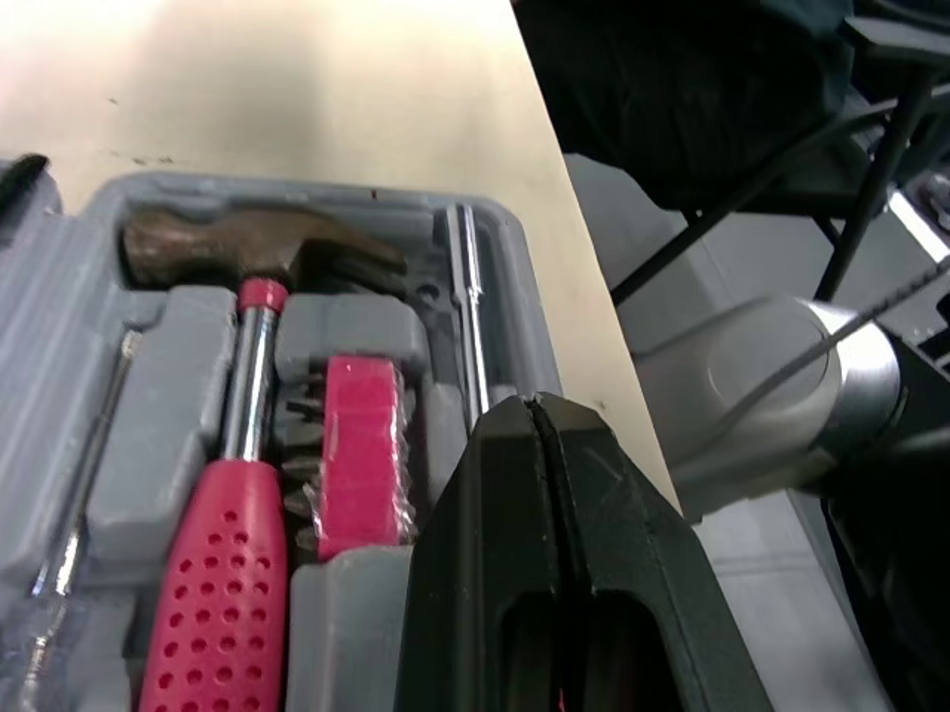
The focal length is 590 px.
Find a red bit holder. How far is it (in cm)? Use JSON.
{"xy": [361, 482], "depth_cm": 12.0}
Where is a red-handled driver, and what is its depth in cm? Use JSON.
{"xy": [215, 653], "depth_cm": 9.7}
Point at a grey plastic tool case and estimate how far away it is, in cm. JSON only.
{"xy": [70, 303], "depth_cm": 13.4}
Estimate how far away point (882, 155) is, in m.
0.689
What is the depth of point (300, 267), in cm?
15.7
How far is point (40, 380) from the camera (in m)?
0.121
